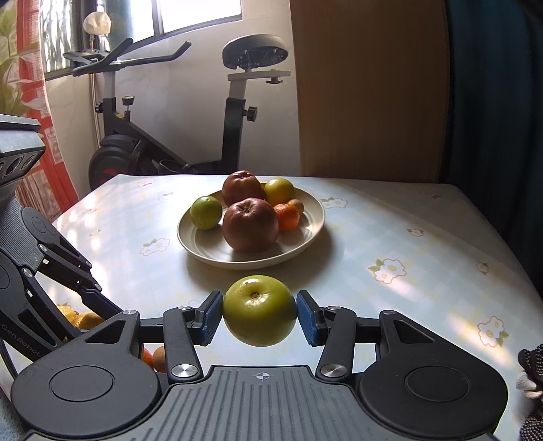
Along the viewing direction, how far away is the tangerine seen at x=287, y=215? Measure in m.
0.315 m
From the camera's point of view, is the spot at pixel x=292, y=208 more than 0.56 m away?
No
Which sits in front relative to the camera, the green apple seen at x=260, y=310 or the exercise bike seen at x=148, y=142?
The green apple
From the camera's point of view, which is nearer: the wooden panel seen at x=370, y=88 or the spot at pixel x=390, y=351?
The spot at pixel x=390, y=351
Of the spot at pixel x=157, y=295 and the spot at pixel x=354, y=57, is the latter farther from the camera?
Yes
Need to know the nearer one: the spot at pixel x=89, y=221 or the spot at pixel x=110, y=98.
The spot at pixel x=89, y=221
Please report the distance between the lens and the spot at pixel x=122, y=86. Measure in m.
1.031 m
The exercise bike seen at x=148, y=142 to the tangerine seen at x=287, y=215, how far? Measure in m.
0.843 m
